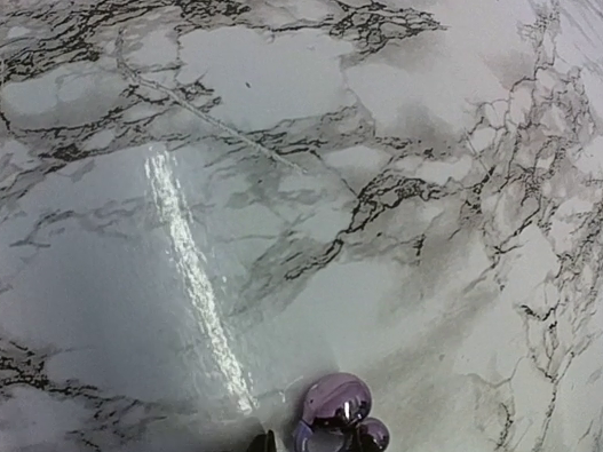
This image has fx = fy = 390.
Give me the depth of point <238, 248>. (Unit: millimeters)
104 mm from the camera.
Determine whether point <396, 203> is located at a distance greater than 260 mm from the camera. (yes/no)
No.
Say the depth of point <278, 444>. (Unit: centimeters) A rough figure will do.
Roughly 9 cm from the viewpoint.
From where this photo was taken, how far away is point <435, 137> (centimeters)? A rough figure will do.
Point <435, 137> sits about 14 cm away.
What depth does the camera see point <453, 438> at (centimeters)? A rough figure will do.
Maybe 11 cm.
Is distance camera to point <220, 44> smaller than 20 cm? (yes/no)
Yes.
